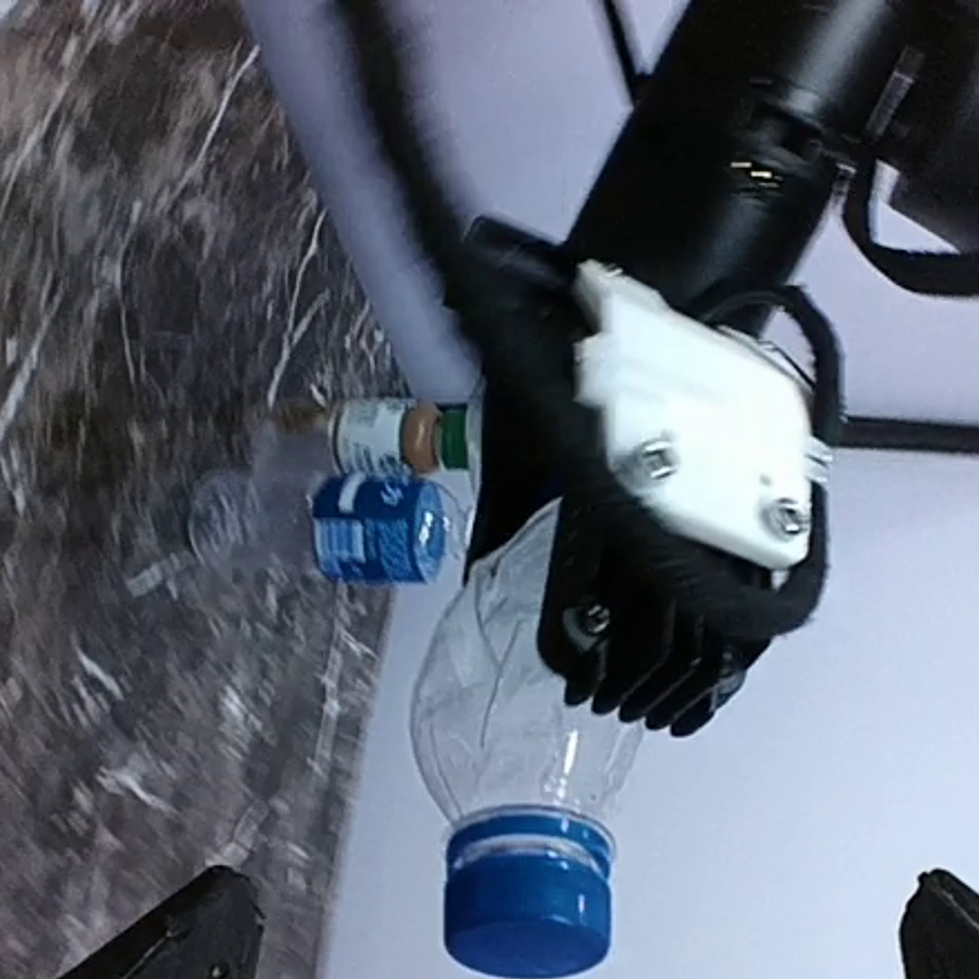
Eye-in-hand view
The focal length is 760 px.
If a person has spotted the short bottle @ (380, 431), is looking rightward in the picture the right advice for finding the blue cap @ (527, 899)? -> yes
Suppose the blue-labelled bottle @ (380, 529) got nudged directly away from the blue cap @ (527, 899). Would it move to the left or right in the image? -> left
